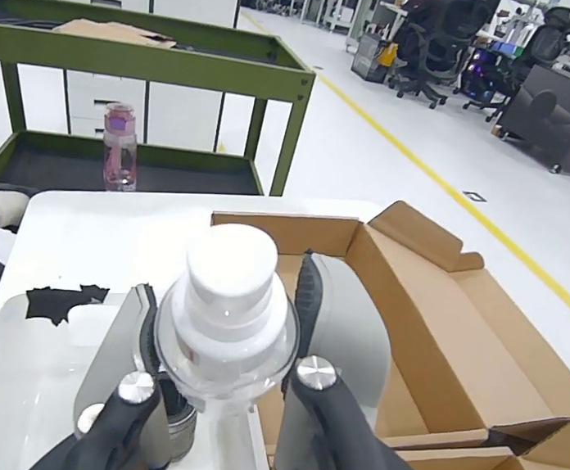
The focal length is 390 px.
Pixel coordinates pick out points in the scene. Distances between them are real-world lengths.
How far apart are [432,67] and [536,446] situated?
465.8 cm

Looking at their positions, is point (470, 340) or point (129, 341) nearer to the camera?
point (129, 341)

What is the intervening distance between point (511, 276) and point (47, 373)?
2022 mm

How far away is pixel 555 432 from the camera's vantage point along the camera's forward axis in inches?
12.17

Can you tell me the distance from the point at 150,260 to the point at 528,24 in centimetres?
491.0

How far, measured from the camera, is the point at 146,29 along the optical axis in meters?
0.964

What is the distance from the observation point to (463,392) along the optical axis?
357 mm

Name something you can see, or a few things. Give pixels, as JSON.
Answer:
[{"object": "clear tray", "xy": [10, 363]}, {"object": "clear flange", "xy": [232, 265]}]

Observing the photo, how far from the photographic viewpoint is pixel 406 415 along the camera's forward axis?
0.394 meters

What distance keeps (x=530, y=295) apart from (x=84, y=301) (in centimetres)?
198.1

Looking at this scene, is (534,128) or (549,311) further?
(534,128)

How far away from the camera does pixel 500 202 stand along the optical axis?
2.612 m

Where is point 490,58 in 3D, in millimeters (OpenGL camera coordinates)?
(2106, 1814, -4383)

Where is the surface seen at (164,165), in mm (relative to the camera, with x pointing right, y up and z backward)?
(-345, 196, -1103)

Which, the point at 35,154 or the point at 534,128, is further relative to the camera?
the point at 534,128

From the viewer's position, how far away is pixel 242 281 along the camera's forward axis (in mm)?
84

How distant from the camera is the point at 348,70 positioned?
186.11 inches

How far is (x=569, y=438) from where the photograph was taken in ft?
1.048
